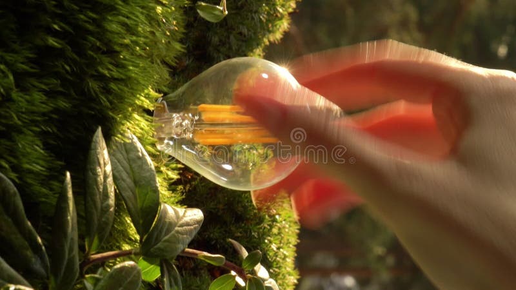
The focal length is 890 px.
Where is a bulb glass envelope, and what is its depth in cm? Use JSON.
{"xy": [225, 127], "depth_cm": 43.4}
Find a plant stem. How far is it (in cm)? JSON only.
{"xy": [136, 252], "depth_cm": 37.6}
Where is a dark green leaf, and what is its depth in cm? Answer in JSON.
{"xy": [98, 194], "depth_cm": 36.1}
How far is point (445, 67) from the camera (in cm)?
35.7
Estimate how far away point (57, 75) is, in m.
0.373
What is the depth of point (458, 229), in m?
0.323
